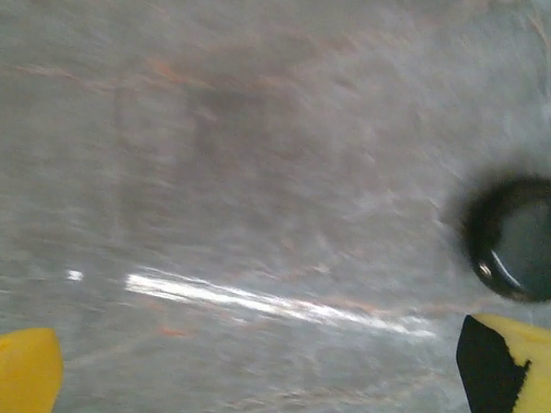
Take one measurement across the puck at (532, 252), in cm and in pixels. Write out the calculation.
True span: about 4.8 cm
Edge pixels: (532, 176), (532, 302)
Span in the image = 302 - 176 = 126 px
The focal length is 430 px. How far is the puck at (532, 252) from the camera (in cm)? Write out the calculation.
Depth = focal length * true span / span in the image = 430 * 4.8 / 126 = 16.4 cm
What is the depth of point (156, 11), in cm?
15.4
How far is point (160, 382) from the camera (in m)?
0.178
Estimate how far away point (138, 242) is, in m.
0.167
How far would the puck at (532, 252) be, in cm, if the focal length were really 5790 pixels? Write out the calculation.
Depth = focal length * true span / span in the image = 5790 * 4.8 / 126 = 220.6 cm
